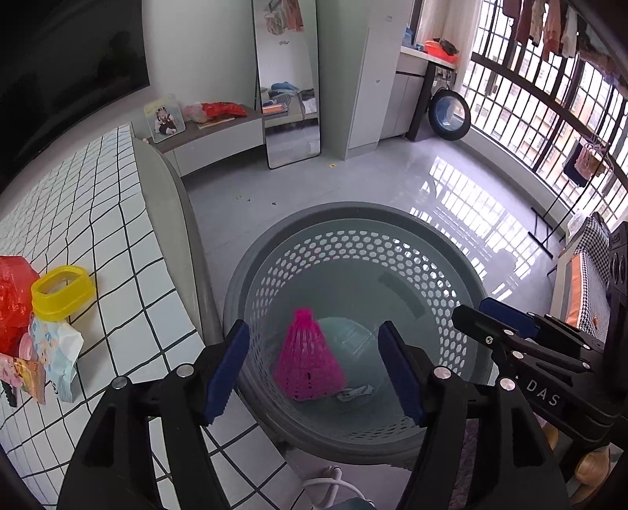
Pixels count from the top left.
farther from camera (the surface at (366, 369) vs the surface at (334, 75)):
surface at (334, 75)
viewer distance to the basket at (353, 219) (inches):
11.0
